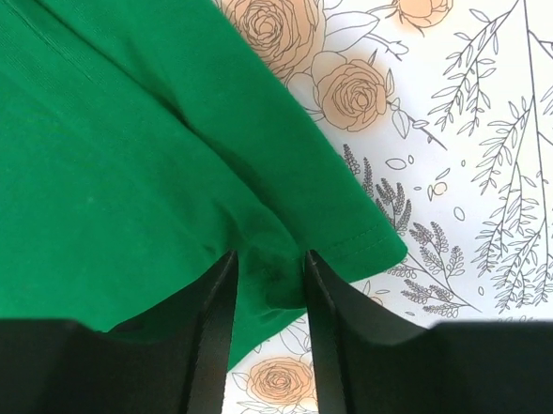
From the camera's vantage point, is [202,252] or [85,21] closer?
[85,21]

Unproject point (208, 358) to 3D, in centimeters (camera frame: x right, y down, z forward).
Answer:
(-1.5, 3.2, 7.9)

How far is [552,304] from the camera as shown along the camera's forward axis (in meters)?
0.19

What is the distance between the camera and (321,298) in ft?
0.31

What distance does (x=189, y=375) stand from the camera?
0.06m

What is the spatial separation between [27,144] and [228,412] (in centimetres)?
18.3

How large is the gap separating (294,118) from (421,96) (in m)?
0.05

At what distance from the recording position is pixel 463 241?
0.17 m

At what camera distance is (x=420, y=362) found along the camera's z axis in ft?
0.12

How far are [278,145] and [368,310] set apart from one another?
8.2 centimetres

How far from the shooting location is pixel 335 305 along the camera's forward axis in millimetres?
88

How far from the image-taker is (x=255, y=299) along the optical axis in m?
0.17

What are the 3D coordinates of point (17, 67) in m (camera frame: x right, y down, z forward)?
(-0.095, -0.051, 0.133)

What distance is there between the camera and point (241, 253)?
0.16 meters

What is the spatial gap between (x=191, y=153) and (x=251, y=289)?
68 millimetres

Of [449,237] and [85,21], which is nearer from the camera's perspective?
[85,21]

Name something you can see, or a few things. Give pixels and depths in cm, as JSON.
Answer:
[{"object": "green t-shirt", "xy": [95, 168], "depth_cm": 15.4}]

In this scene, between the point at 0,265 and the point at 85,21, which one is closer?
the point at 85,21
